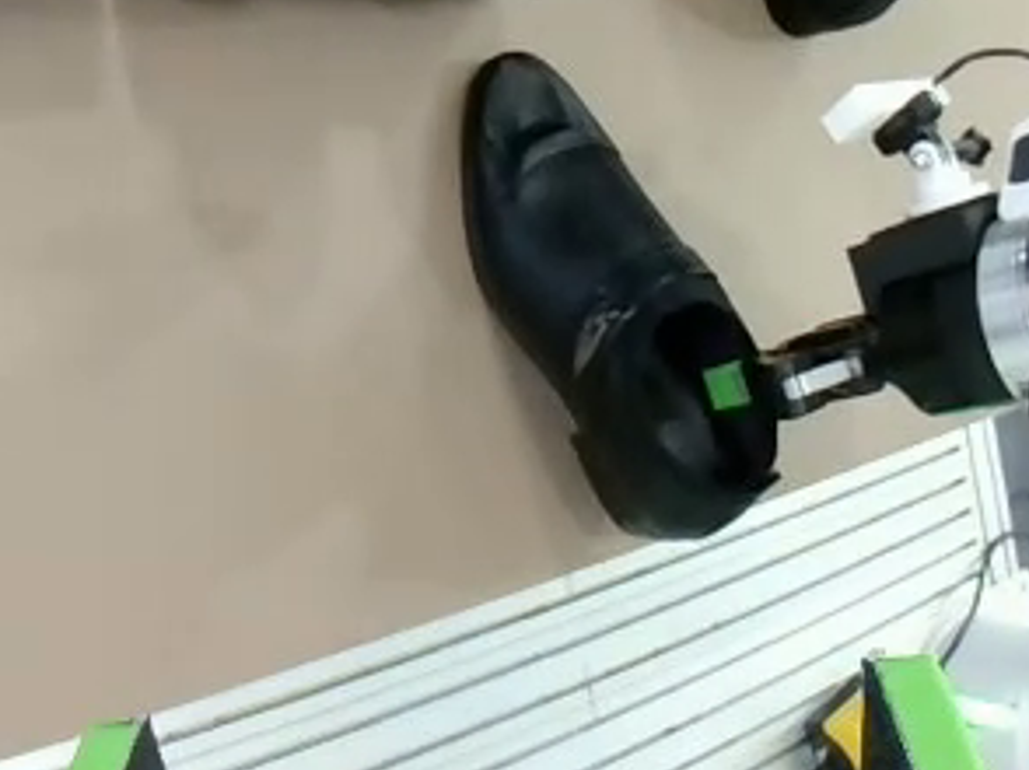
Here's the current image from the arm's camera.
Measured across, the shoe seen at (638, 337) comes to 9.9 cm.
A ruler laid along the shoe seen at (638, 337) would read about 26.9 cm.
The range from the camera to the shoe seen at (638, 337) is 61.4 cm.
